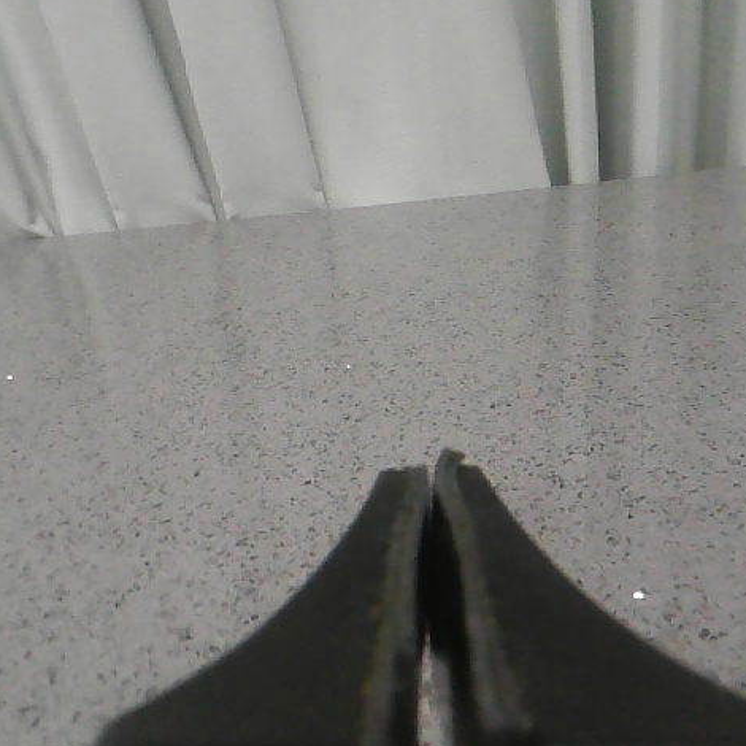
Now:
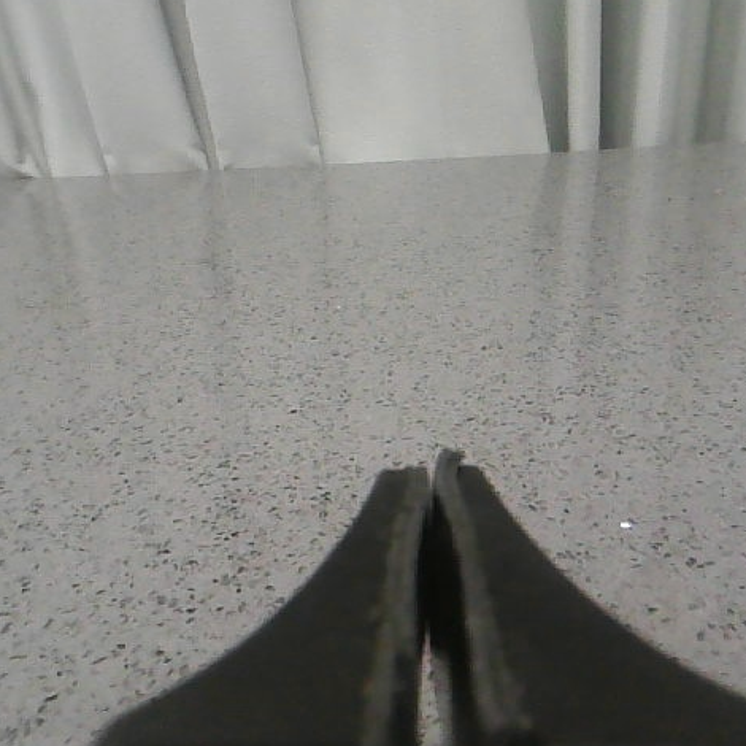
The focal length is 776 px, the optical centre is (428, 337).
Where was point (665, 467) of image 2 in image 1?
[676, 532]
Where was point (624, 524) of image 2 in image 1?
[637, 597]
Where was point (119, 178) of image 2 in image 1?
[130, 234]
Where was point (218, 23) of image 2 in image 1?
[219, 79]
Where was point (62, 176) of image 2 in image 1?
[74, 234]
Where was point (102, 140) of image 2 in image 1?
[111, 197]
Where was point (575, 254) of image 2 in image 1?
[579, 299]
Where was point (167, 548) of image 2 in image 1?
[190, 638]
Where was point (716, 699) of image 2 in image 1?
on the gripper
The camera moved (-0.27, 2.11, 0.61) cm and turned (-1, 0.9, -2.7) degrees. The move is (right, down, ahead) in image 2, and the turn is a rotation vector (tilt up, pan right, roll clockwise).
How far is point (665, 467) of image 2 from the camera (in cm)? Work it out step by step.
In image 1: (676, 532)
Lens distortion: small
With the camera's turn undone = (676, 532) rotated by (1, -0.9, 2.7) degrees = (653, 528)
Disparity in y = 528 - 467 = 61 px
Pixels from centre = 528 - 337 = 191 px
Depth = (focal length · move down - pixels from centre · move ahead) / disparity = (776 · 2.11 - 191 · 0.61) / 61 = (1637.36 - 116.51) / 61 = 1520.85 / 61 = 24.9 cm
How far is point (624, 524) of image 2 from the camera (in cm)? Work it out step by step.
In image 1: (637, 597)
Lens distortion: small
With the camera's turn undone = (637, 597) rotated by (1, -0.9, 2.7) degrees = (611, 590)
Disparity in y = 590 - 524 = 66 px
Pixels from centre = 590 - 337 = 253 px
Depth = (focal length · move down - pixels from centre · move ahead) / disparity = (776 · 2.11 - 253 · 0.61) / 66 = (1637.36 - 154.33) / 66 = 1483.03 / 66 = 22.5 cm
